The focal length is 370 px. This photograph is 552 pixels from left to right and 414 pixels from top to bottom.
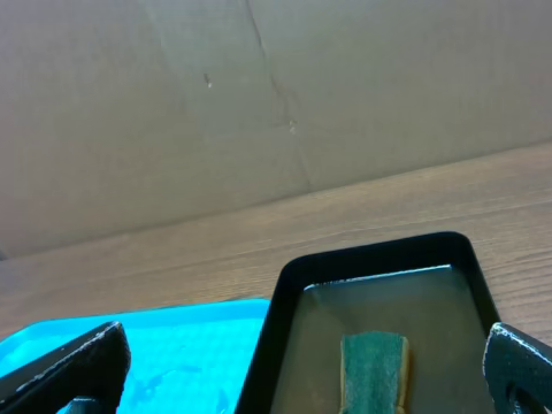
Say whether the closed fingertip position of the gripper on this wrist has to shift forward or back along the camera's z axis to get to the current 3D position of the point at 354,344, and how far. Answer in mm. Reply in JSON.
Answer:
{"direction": "forward", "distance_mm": 185}

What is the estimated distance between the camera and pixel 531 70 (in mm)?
488

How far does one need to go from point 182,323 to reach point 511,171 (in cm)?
46.5

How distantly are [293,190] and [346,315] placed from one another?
0.34 m

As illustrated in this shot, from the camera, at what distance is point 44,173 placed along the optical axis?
76.3 centimetres

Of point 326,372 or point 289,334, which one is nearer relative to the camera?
point 326,372

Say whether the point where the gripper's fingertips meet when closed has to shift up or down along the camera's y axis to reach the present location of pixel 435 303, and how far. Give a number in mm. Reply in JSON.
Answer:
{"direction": "down", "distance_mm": 52}

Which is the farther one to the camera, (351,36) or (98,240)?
(98,240)

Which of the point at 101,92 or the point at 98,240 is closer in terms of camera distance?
the point at 101,92

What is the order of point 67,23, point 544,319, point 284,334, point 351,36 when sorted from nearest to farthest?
point 544,319 → point 284,334 → point 351,36 → point 67,23

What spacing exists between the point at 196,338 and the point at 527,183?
436 mm

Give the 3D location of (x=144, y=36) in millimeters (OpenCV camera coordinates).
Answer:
(-199, -260, 580)

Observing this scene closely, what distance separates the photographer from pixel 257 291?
44.6cm

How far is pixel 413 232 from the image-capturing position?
43.7cm

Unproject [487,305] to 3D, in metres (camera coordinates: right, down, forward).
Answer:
(0.163, 0.076, 0.276)

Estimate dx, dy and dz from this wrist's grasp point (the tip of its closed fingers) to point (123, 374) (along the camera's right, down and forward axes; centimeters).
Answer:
(-4.6, 0.8, 0.3)

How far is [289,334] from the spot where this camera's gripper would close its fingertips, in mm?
275

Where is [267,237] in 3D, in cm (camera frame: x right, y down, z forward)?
(-1.2, 4.6, 56.0)

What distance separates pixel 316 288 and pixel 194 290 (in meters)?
0.18

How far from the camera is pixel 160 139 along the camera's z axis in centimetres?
66.4

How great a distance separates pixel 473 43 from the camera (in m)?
0.49

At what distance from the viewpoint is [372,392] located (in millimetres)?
244

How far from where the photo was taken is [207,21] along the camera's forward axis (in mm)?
550

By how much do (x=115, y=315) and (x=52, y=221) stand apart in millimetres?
446

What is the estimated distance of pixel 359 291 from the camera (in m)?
0.37

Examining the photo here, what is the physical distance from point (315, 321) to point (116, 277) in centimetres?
38.7

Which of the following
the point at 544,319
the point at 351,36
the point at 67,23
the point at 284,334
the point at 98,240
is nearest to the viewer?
the point at 544,319
